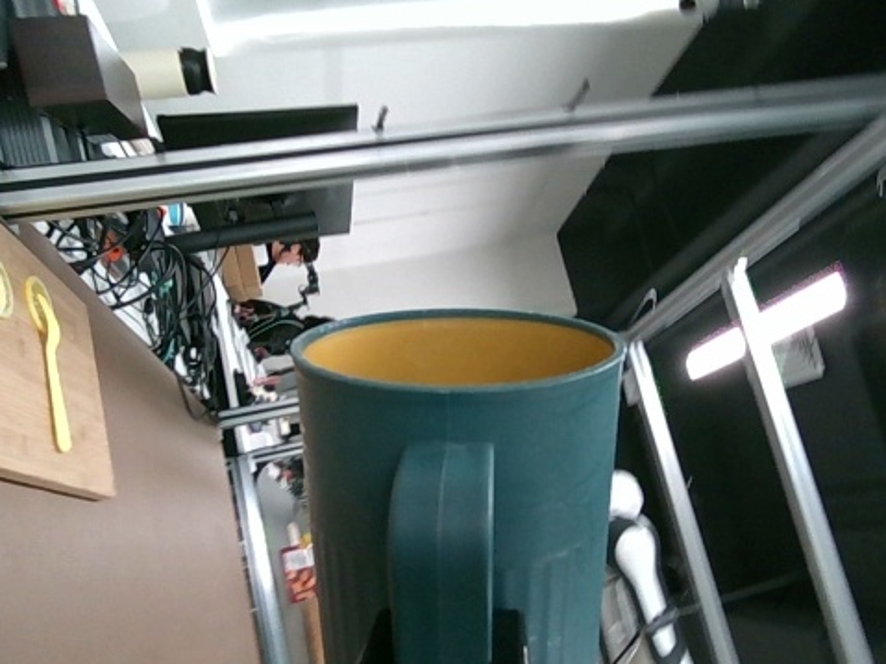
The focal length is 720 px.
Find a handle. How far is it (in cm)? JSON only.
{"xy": [443, 576], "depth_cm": 12.3}
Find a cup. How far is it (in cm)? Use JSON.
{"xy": [544, 463], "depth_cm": 14.3}
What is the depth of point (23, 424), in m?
0.610
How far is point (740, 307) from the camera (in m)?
1.564
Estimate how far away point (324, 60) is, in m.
3.286
